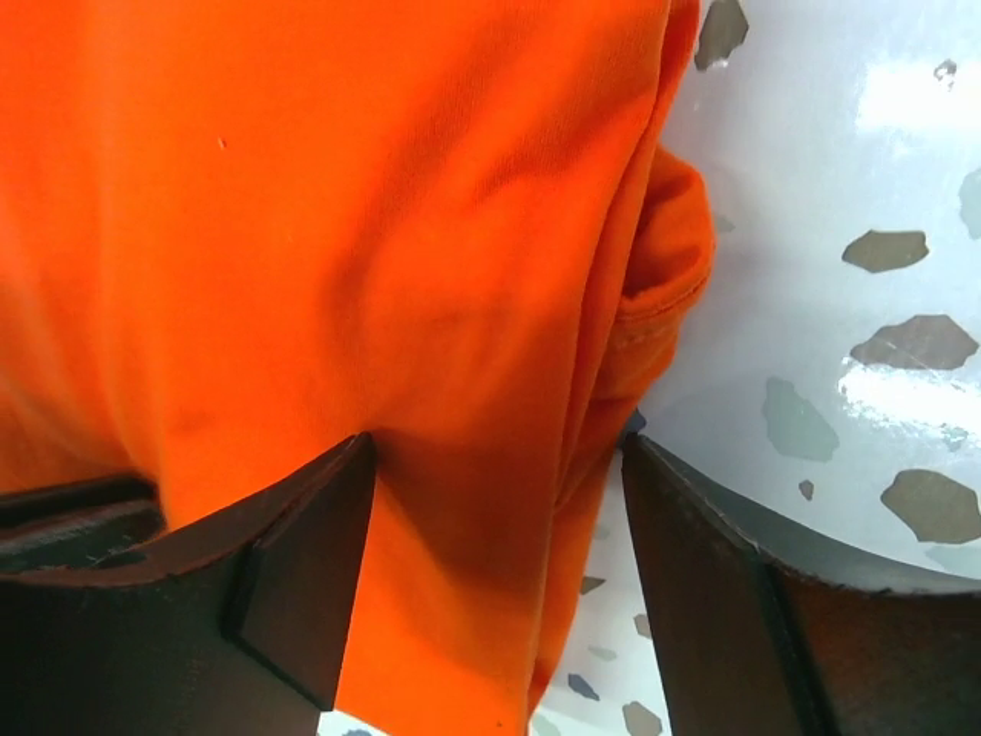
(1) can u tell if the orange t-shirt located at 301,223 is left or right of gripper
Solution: left
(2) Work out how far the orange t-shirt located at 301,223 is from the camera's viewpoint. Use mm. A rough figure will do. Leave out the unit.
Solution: 134
